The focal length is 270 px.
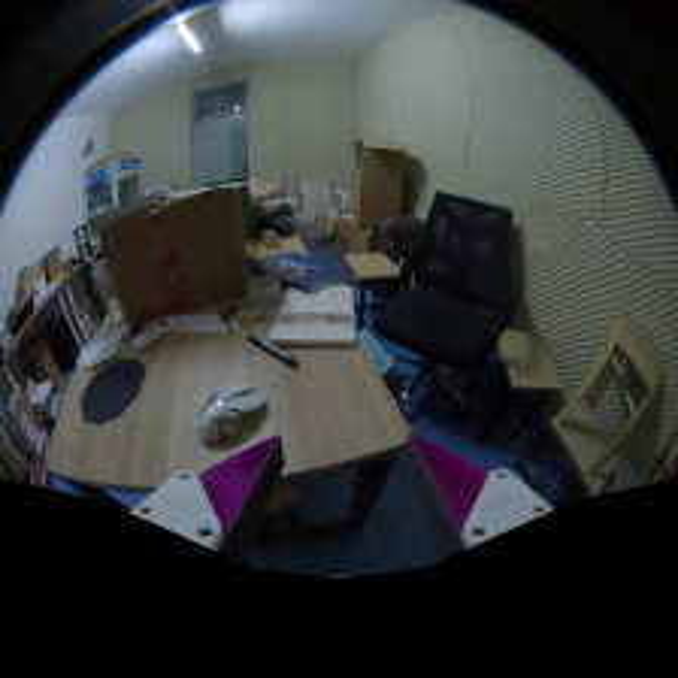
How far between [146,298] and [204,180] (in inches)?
136.86

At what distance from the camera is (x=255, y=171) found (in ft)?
10.001

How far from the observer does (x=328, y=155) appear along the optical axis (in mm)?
3136

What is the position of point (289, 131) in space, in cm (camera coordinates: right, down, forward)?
(-70.4, -289.1, 279.6)

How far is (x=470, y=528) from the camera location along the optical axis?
6.1 centimetres

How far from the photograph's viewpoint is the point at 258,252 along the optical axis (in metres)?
1.013

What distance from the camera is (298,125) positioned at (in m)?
2.761

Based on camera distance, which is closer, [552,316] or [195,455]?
[195,455]

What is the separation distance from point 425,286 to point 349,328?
981 millimetres

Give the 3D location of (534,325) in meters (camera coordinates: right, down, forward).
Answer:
(0.994, -0.067, 1.079)

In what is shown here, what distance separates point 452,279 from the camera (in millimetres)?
1295

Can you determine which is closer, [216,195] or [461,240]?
[216,195]

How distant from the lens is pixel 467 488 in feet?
0.287

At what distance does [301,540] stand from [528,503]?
0.975 metres

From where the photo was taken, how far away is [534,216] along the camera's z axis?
92.5 cm

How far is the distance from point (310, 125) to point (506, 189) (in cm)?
309.4

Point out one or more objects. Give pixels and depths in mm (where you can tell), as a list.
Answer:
- wooden chair (615, 401)
- grey mouse (231, 413): 366 mm
- brown board (177, 255): 569 mm
- black office chair (449, 295): 1317 mm
- light wooden desk (319, 410): 410 mm

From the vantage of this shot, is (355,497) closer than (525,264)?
Yes
